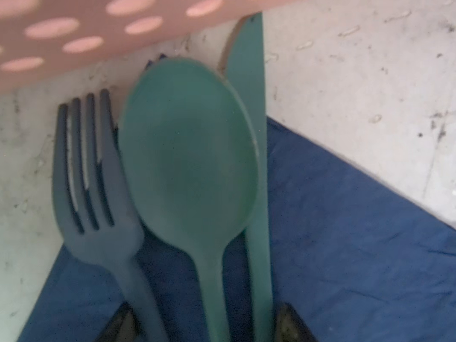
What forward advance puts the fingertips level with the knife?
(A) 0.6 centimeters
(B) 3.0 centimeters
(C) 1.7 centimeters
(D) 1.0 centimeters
B
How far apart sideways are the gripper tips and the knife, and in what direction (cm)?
1.3 centimeters right
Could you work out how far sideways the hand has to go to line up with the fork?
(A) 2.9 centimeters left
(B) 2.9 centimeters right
A
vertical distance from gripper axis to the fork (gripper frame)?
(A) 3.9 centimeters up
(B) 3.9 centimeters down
A
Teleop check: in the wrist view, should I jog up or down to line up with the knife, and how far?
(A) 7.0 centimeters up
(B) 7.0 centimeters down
A
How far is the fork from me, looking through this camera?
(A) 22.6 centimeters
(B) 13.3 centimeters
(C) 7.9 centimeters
C
